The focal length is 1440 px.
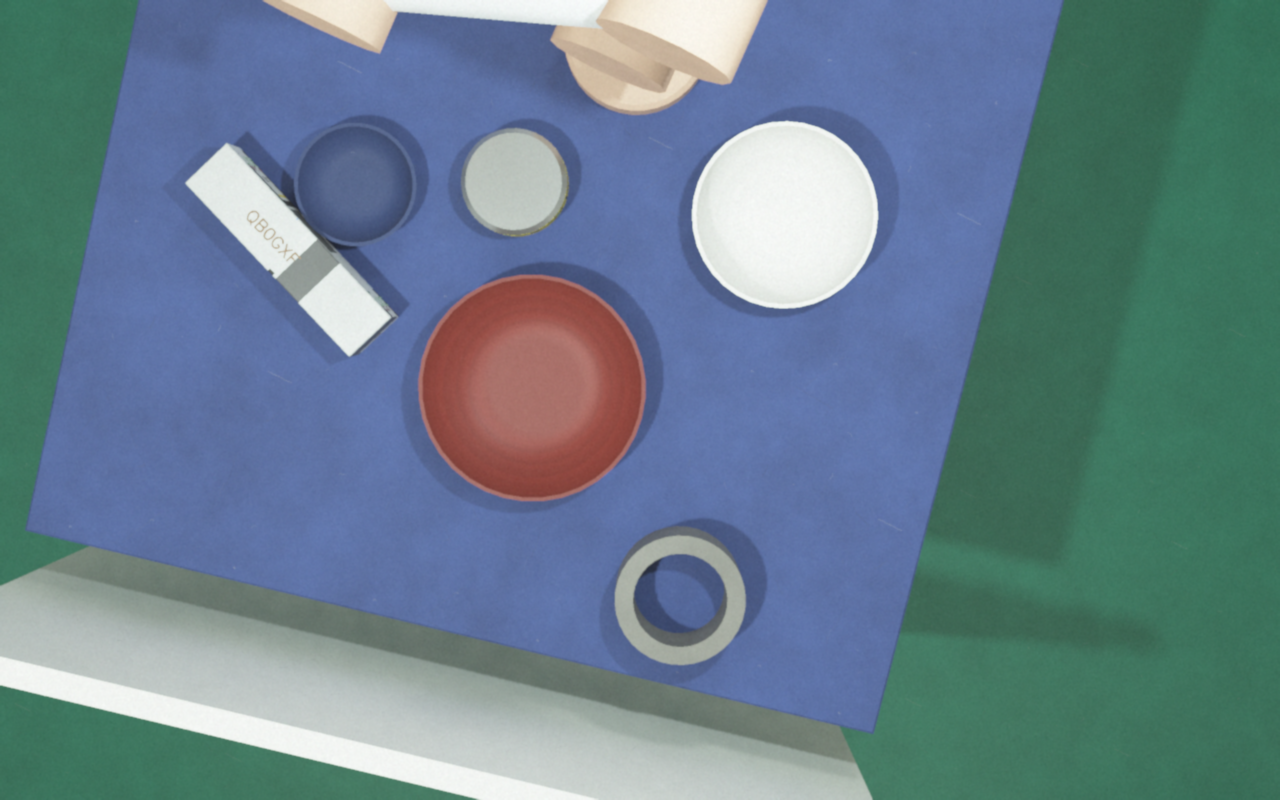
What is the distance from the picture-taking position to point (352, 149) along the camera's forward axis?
1173 mm

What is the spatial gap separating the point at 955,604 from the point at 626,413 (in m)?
0.924

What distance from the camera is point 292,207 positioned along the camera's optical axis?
1165 mm

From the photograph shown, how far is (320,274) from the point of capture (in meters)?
1.146

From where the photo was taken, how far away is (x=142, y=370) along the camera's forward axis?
1.192 m

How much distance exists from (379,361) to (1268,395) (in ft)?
4.200

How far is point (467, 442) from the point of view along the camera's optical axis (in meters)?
1.178

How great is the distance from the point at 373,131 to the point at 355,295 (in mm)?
133

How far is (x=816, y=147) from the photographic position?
1.152m

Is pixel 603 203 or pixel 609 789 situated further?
pixel 603 203

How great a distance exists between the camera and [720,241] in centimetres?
116.8

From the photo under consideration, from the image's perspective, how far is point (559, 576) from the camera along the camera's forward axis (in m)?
1.203

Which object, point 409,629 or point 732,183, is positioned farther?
point 409,629

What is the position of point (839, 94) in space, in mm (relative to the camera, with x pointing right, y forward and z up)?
(163, 1174, 250)

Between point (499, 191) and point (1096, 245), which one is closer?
point (499, 191)

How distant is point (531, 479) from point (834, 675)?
0.304 meters

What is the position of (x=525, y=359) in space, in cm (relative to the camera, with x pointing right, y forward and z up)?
(-9.5, 118.7, 3.3)
